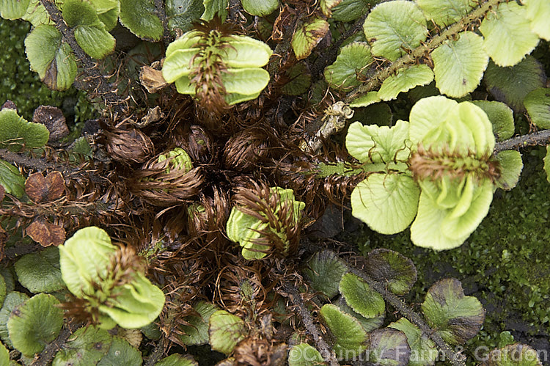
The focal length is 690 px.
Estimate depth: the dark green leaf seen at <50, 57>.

0.185 m

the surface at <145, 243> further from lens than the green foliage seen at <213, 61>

yes

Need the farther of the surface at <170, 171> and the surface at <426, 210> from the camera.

the surface at <170, 171>

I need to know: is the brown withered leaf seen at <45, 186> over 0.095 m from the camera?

yes

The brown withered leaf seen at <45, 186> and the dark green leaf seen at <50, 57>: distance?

0.036 m

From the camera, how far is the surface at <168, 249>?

0.193 m

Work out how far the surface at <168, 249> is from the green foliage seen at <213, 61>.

0.059 m

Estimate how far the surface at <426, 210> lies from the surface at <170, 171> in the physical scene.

0.070 m

